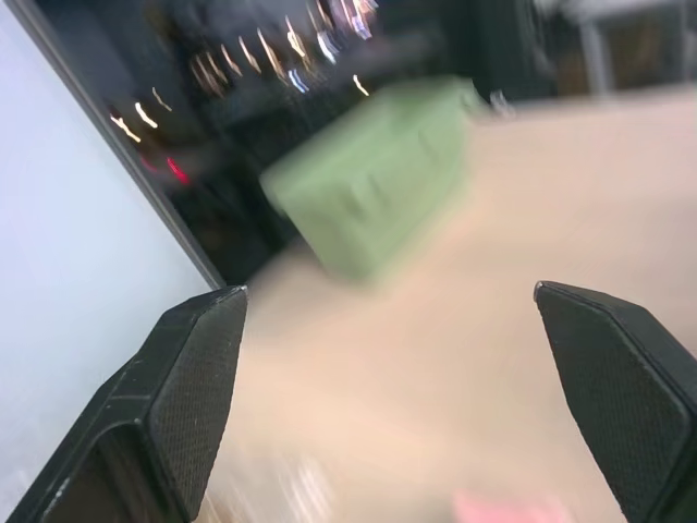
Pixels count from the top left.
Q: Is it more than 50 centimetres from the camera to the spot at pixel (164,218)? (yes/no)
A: yes
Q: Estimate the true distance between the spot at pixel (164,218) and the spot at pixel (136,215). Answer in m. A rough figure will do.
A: 0.04 metres or so.
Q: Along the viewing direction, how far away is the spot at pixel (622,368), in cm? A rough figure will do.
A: 7 centimetres from the camera.
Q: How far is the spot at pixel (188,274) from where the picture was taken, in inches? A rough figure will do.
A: Looks like 28 inches.
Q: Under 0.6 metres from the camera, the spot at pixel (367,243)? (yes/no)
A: yes
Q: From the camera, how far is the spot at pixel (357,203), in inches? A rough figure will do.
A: About 19 inches.
